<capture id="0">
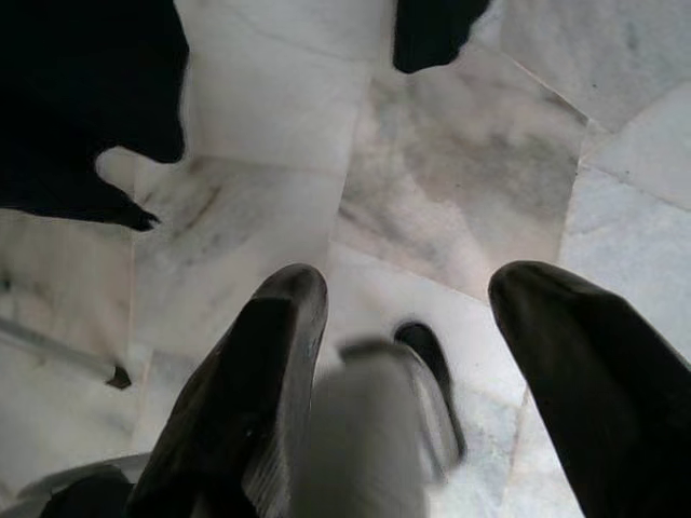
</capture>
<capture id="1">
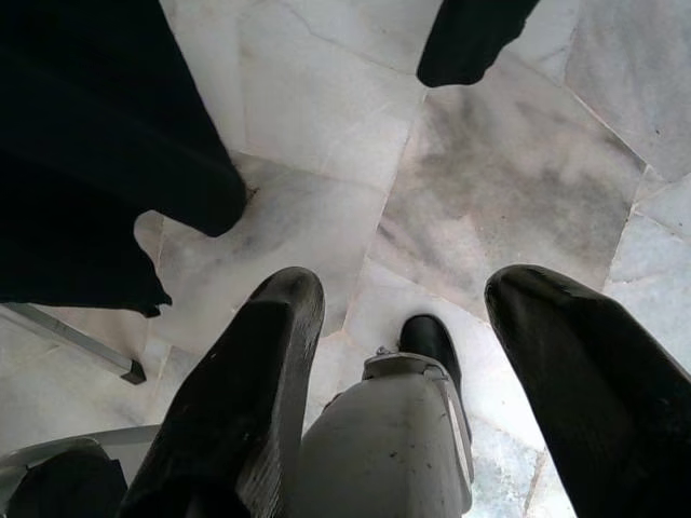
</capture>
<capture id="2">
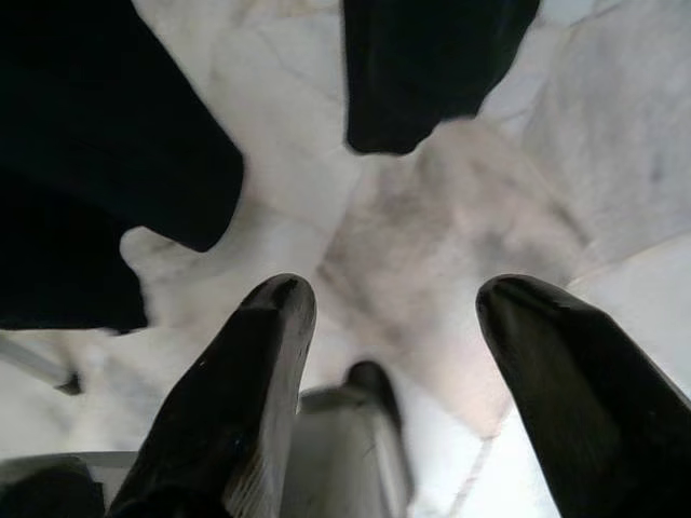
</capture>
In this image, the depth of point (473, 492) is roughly 22.2 in.
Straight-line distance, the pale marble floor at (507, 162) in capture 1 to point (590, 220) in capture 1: 5.2 in.
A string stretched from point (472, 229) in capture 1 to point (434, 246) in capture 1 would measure 2.2 in.
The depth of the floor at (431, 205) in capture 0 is 24.2 in.
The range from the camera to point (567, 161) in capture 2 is 22.8 in.
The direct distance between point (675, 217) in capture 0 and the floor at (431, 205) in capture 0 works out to 12.4 in.
